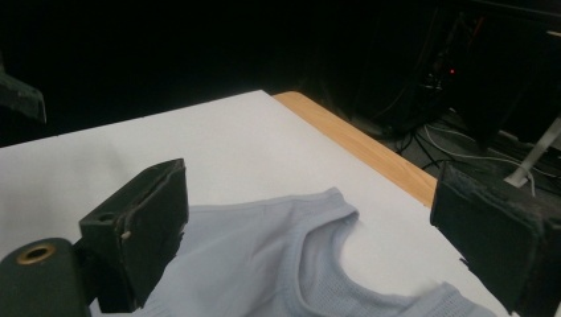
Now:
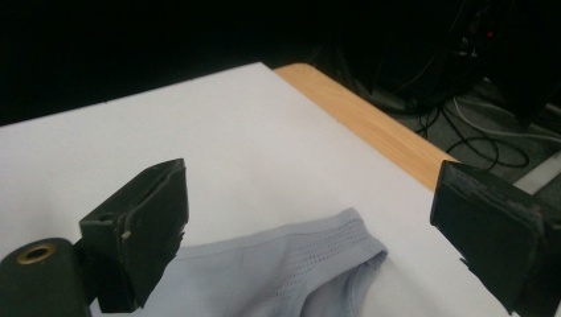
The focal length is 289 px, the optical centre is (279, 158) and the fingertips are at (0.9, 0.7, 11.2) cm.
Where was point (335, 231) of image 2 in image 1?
[324, 200]
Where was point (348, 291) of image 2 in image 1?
[333, 238]
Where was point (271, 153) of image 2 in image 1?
[275, 155]
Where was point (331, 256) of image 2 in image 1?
[321, 213]
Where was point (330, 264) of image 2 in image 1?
[320, 218]
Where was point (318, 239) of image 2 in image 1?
[312, 204]
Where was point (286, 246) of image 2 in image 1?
[290, 206]
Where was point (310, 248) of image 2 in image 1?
[307, 208]
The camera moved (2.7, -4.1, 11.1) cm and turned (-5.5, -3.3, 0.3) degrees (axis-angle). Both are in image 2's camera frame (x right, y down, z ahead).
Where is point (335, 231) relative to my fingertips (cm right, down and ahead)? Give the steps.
In image 1: (324, 200)
Lens distortion: small
Without the rotation = (324, 200) rotated by (5.5, 3.3, -0.3) degrees = (341, 172)
Disparity in y = 172 − 231 = -59 px
Pixels from centre = 172 − 158 = 14 px
Depth = (focal length × move down − pixels from centre × move ahead) / disparity = (289 × (-4.1) − 14 × 11.1) / (-59) = (-1184.9 − 155.4) / (-59) = -1340.3 / (-59) = 22.7 cm
Right of the camera = (x − centre x) × depth / focal length = (335 − 279) × 22.7 / 289 = 4.4 cm
Down from the camera = (y − centre y) × depth / focal length = (231 − 158) × 22.7 / 289 = 5.7 cm
From the fingertips = (right, down, depth) − fingertips = (4.4, 5.7, 22.7) − (0.9, 0.7, 11.2) = (3.5, 5.0, 11.5) cm
If I closed now, would that point be between the fingertips? no
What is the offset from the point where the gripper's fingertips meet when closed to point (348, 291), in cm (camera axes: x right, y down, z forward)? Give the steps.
In image 1: (333, 238)
Lens distortion: small
Without the rotation = (333, 238) rotated by (5.5, 3.3, -0.3) degrees = (349, 209)
Disparity in y = 209 − 291 = -82 px
Pixels from centre = 209 − 158 = 51 px
Depth = (focal length × move down − pixels from centre × move ahead) / disparity = (289 × (-4.1) − 51 × 11.1) / (-82) = (-1184.9 − 566.1) / (-82) = -1751 / (-82) = 21.4 cm
Right of the camera = (x − centre x) × depth / focal length = (348 − 279) × 21.4 / 289 = 5.1 cm
Down from the camera = (y − centre y) × depth / focal length = (291 − 158) × 21.4 / 289 = 9.8 cm
From the fingertips = (right, down, depth) − fingertips = (5.1, 9.8, 21.4) − (0.9, 0.7, 11.2) = (4.2, 9.1, 10.2) cm
If I closed now, would that point be between the fingertips? no
